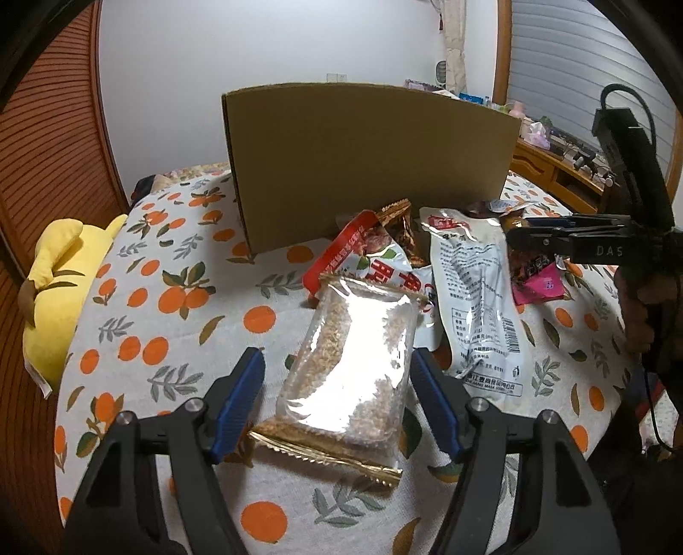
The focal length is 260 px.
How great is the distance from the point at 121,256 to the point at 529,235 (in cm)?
37.1

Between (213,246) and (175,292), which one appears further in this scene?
(213,246)

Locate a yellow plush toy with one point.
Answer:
(56, 290)

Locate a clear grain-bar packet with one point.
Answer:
(354, 363)

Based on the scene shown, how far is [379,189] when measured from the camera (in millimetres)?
203

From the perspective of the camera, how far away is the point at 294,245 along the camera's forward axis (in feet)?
0.68

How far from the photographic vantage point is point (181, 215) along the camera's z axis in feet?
0.83

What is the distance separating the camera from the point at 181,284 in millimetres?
174

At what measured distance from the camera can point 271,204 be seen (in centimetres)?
17.6

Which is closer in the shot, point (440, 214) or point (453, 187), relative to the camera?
point (440, 214)

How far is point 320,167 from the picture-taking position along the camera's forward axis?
0.557ft

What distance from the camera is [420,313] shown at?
152 mm

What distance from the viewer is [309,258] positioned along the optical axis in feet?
0.65

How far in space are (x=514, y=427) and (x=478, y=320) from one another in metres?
0.08

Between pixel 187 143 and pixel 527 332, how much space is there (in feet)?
7.13

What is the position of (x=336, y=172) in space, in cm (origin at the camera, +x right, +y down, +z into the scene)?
(-0.2, -8.0, 17.7)

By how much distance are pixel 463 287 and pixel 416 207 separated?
11.2 centimetres

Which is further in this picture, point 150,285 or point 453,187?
point 453,187

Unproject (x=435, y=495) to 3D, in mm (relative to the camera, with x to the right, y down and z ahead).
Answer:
(43, 95, 83)
